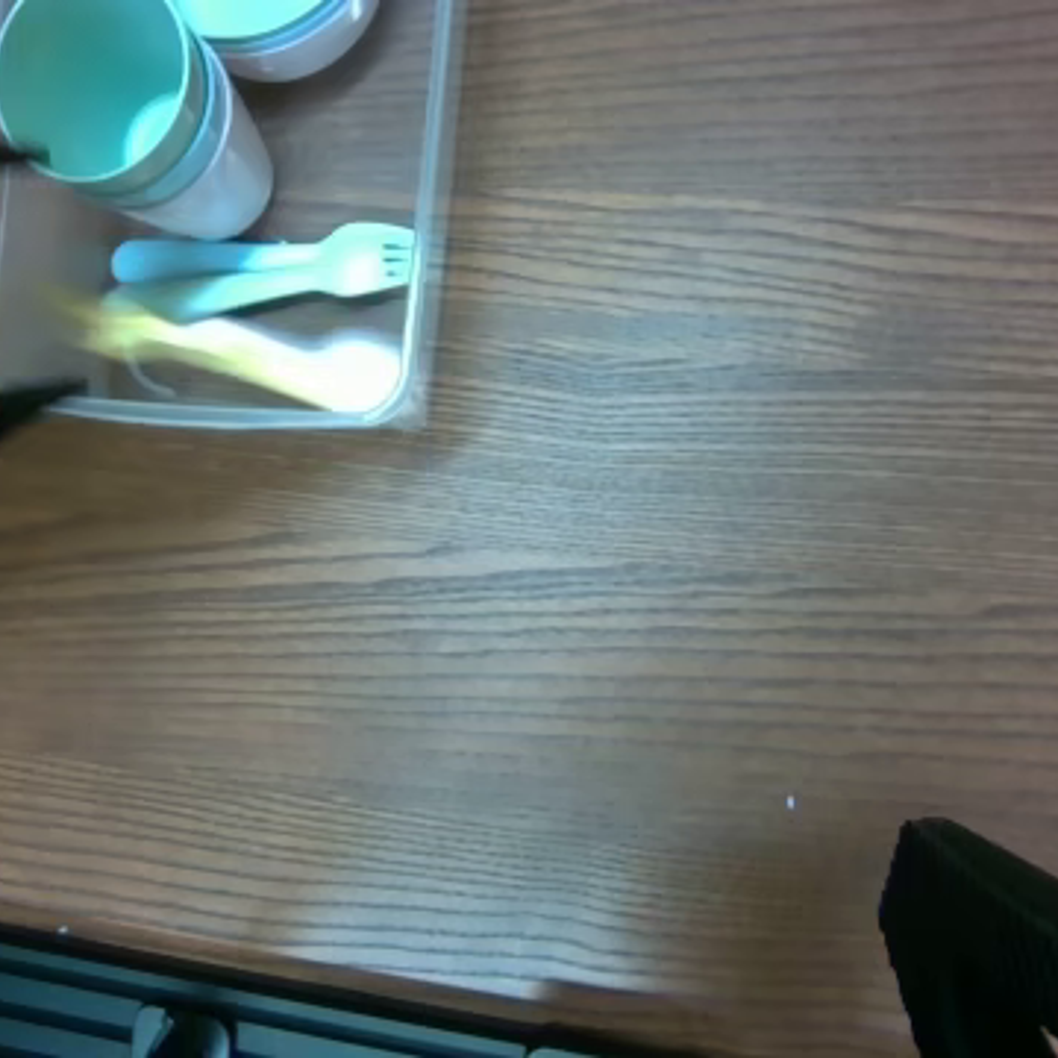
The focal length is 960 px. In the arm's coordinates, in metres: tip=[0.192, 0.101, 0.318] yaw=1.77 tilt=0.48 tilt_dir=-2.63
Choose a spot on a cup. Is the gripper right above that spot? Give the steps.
Cup: at (110, 83)
Going straight down, the gripper lands at: (540, 628)
Gap right in the picture: about -0.165 m
Gap up in the picture: about 0.215 m
Picture right, in the arm's axes = (cos(yaw), sin(yaw)) = (cos(1.77), sin(1.77)) = (-0.198, 0.980)
Picture up, in the arm's axes = (-sin(yaw), cos(yaw)) = (-0.980, -0.198)
Move = gap right * picture right + gap up * picture up = -0.165 * (-0.198, 0.980) + 0.215 * (-0.980, -0.198) = (-0.178, -0.204) m
Goal = tip + move = (0.192, 0.101) + (-0.178, -0.204) = (0.014, -0.103) m
Length of the move = sqrt((-0.178)^2 + (-0.204)^2) = 0.271 m
Lined up (within 0.02 m)? 0.271 >= 0.02, so no
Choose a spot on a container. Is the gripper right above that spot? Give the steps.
Container: at (357, 127)
Going straight down, the gripper lands at: (540, 628)
Gap right in the picture: about -0.086 m
Gap up in the picture: about 0.232 m
Picture right, in the arm's axes = (cos(yaw), sin(yaw)) = (cos(1.77), sin(1.77)) = (-0.198, 0.980)
Picture up, in the arm's axes = (-sin(yaw), cos(yaw)) = (-0.980, -0.198)
Move = gap right * picture right + gap up * picture up = -0.086 * (-0.198, 0.980) + 0.232 * (-0.980, -0.198) = (-0.210, -0.130) m
Goal = tip + move = (0.192, 0.101) + (-0.210, -0.130) = (-0.018, -0.029) m
Length of the move = sqrt((-0.210)^2 + (-0.130)^2) = 0.247 m
Lined up (within 0.02 m)? 0.247 >= 0.02, so no
